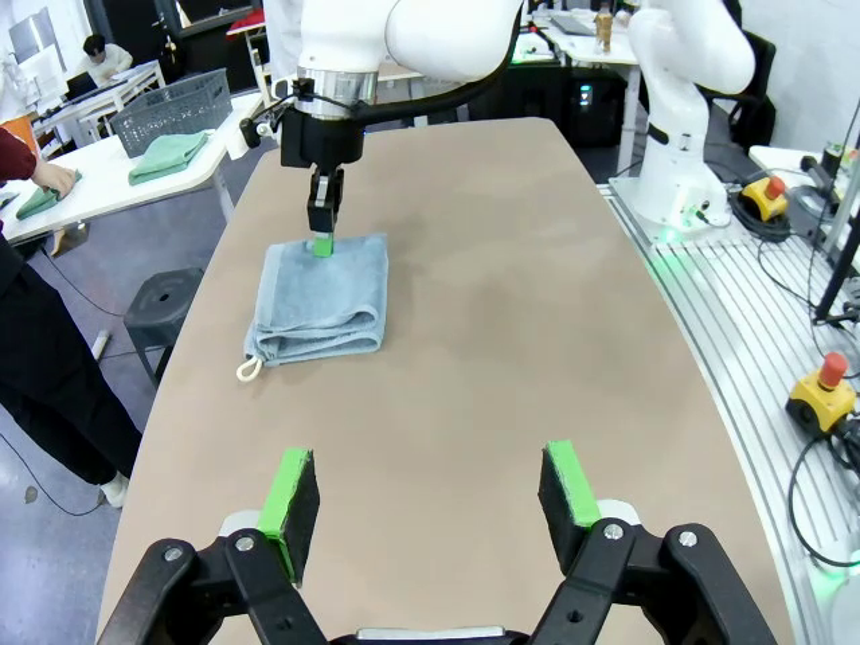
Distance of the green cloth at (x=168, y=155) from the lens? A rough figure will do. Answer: About 95 centimeters.
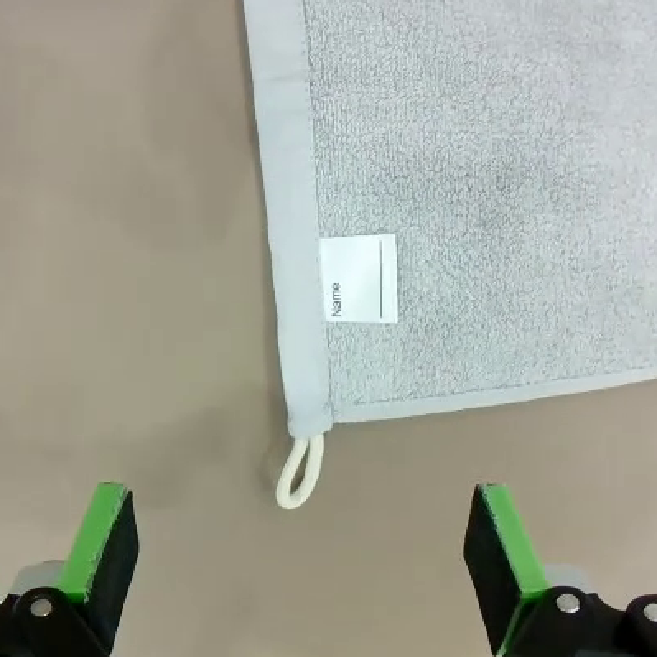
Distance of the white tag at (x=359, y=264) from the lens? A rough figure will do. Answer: About 21 centimeters.
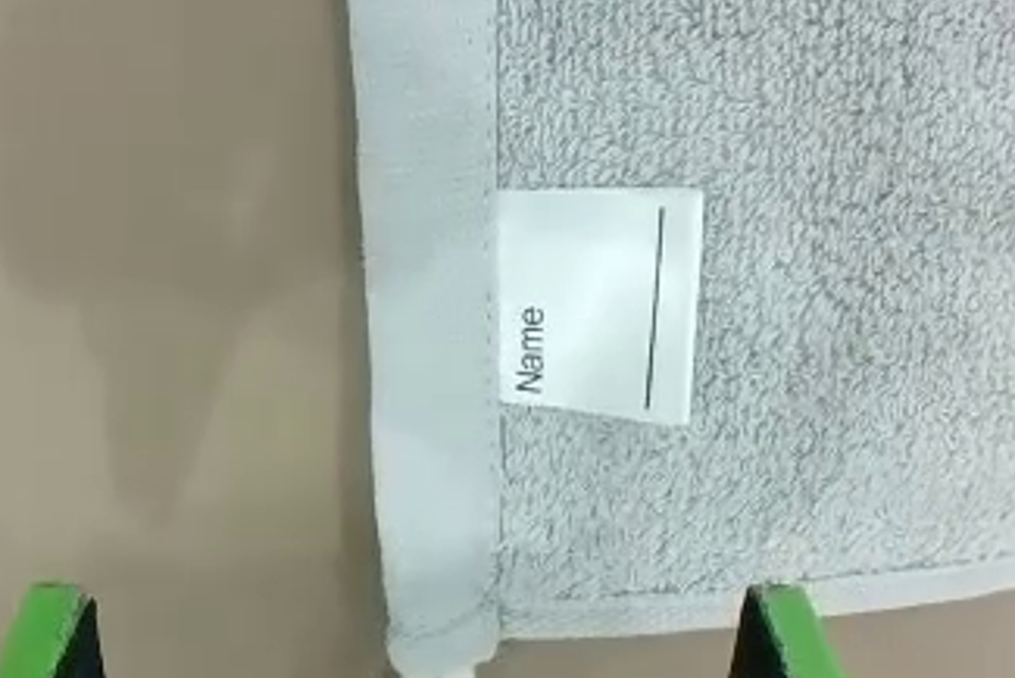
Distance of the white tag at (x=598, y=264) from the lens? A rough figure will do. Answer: About 15 centimeters.
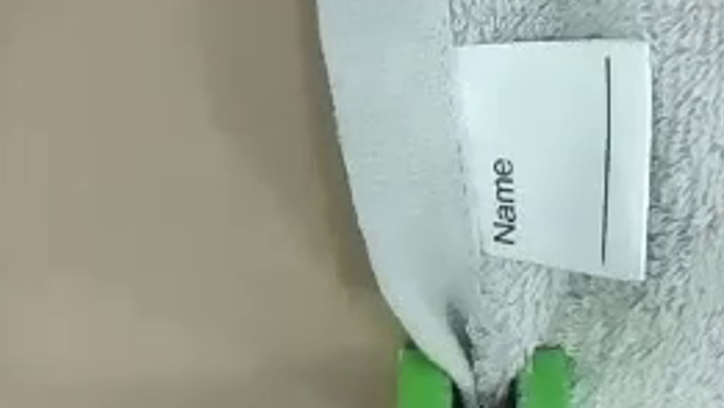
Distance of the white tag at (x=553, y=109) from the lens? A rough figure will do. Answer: About 14 centimeters.
